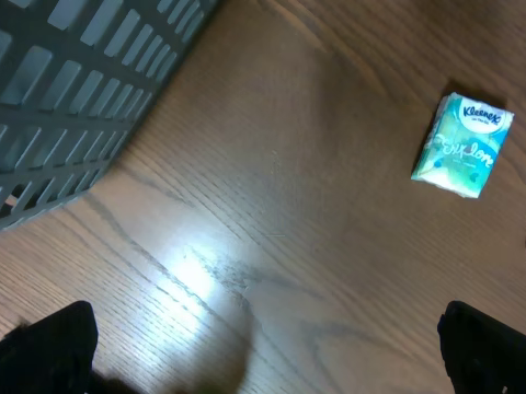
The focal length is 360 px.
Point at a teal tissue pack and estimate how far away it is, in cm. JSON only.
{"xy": [472, 125], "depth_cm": 28.0}
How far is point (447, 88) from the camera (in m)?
0.307
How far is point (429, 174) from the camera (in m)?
0.289
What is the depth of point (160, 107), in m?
0.326
